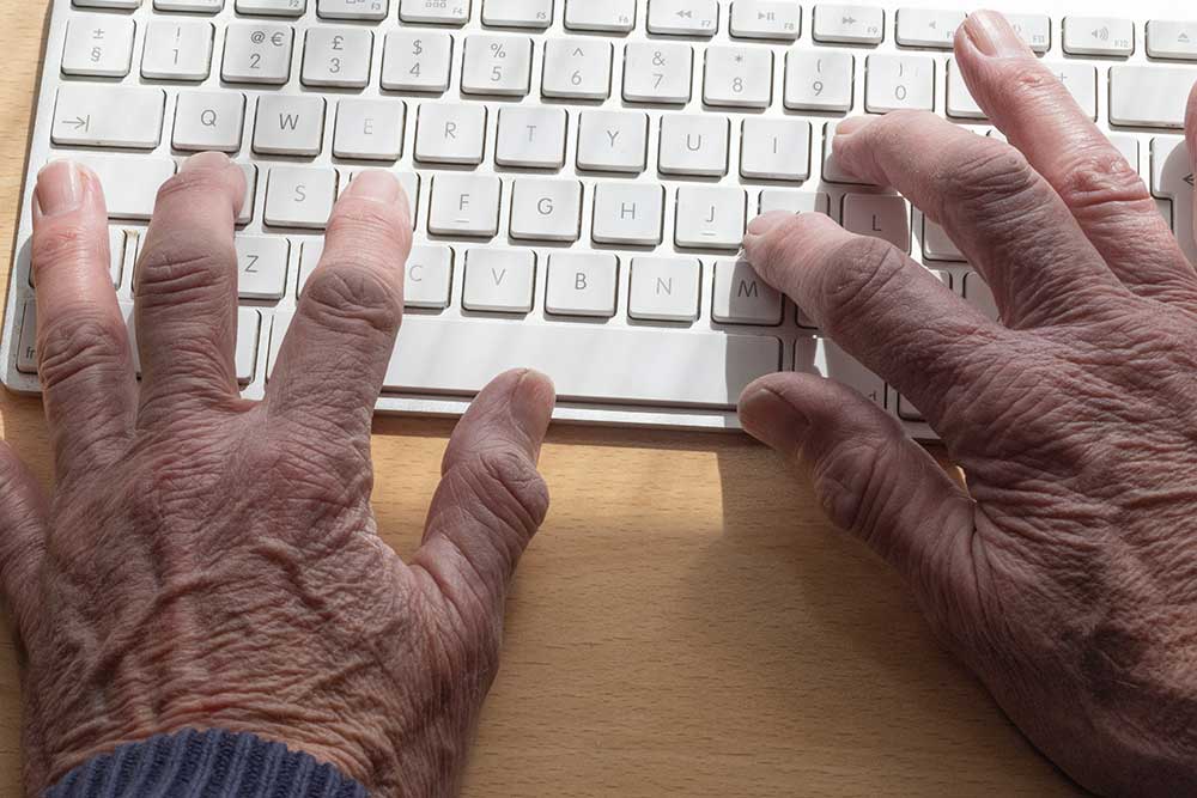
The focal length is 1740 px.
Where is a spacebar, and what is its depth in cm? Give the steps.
Location: (581, 361)
Edge pixels: (275, 343), (778, 369)
Size in the image = sqrt((778 - 275)**2 + (369 - 343)**2) = 504 px
Real size ~ 11.0 cm
Depth = focal length * real size / size in the image = 1740 * 11.0 / 504 = 38.0 cm
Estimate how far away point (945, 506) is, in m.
0.369
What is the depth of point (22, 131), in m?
0.399
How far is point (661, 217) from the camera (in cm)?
38.5
